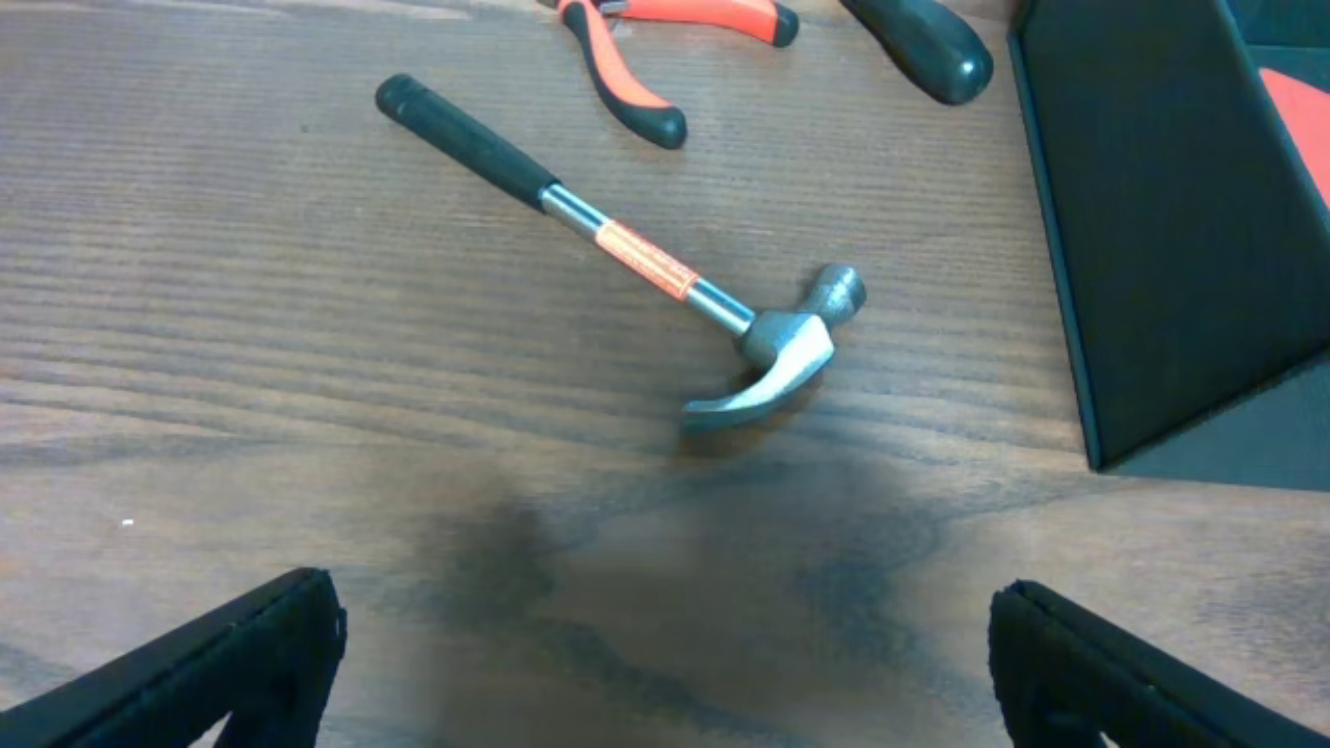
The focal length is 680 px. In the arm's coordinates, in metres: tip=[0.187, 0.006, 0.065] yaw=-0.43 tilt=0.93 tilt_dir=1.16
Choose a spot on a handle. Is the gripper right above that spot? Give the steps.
Handle: at (408, 102)
Spot straight below the gripper: (668, 659)
Gap right in the picture ≈ -0.093 m
Gap up in the picture ≈ 0.177 m
Picture right, in the arm's axes = (cos(yaw), sin(yaw)) = (cos(-0.43), sin(-0.43)) = (0.909, -0.417)
Picture up, in the arm's axes = (-sin(yaw), cos(yaw)) = (0.417, 0.909)
Move = gap right × picture right + gap up × picture up = -0.093 × (0.909, -0.417) + 0.177 × (0.417, 0.909) = (-0.011, 0.200) m
Target = tip + move = (0.187, 0.006) + (-0.011, 0.200) = (0.176, 0.206) m
Length of the move = √((-0.011)² + 0.200²) = 0.200 m
Lined up (within 0.02 m)? 0.200 ≥ 0.02, so no
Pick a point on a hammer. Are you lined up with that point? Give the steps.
Hammer: at (782, 339)
Spot straight below the gripper: (668, 659)
Gap right in the picture ≈ 0.030 m
Gap up in the picture ≈ 0.080 m
Picture right, in the arm's axes = (cos(yaw), sin(yaw)) = (cos(-0.43), sin(-0.43)) = (0.909, -0.417)
Picture up, in the arm's axes = (-sin(yaw), cos(yaw)) = (0.417, 0.909)
Move = gap right × picture right + gap up × picture up = 0.030 × (0.909, -0.417) + 0.080 × (0.417, 0.909) = (0.061, 0.060) m
Target = tip + move = (0.187, 0.006) + (0.061, 0.060) = (0.248, 0.066) m
Length of the move = √(0.061² + 0.060²) = 0.086 m
Lined up (within 0.02 m)? 0.086 ≥ 0.02, so no
